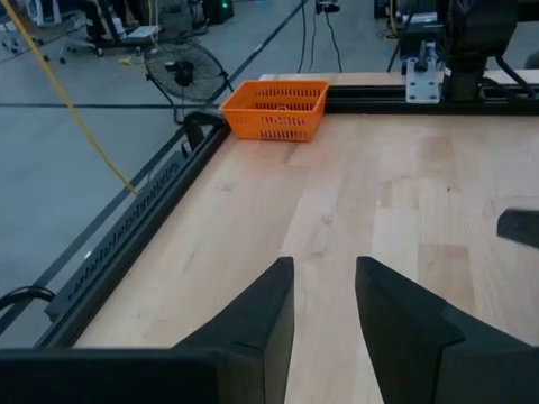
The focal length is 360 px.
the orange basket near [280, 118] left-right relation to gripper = left
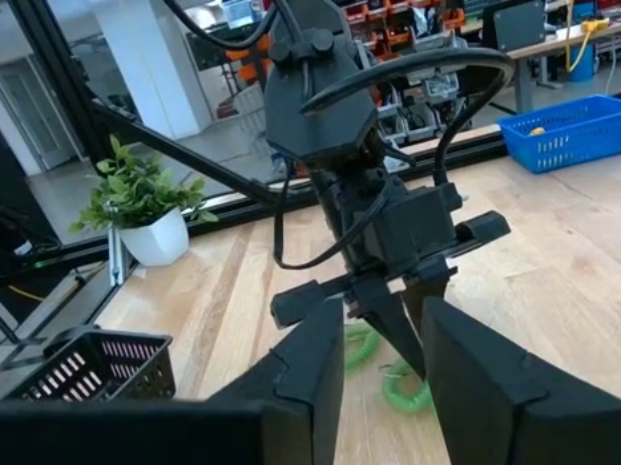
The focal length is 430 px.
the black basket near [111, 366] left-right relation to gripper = left
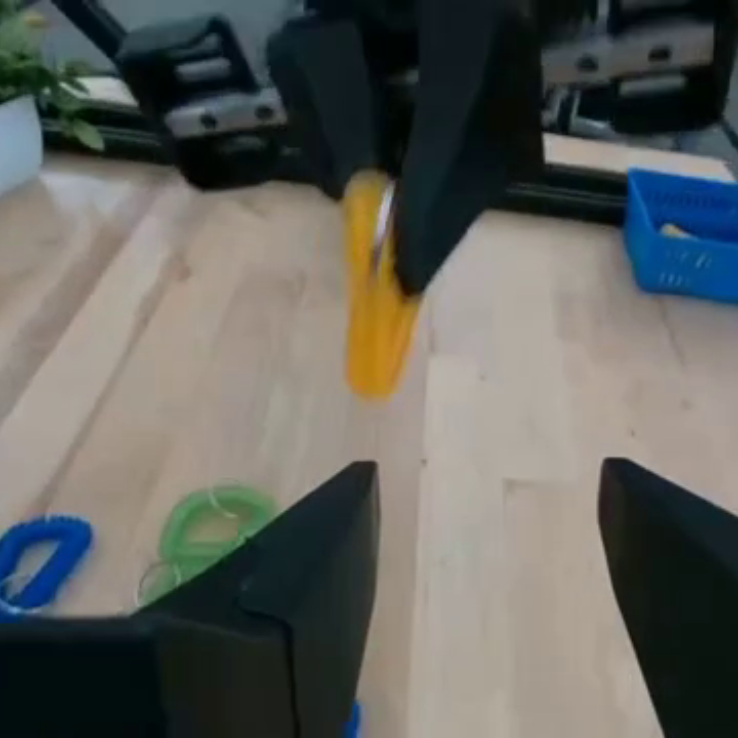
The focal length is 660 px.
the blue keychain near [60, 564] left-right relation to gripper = left
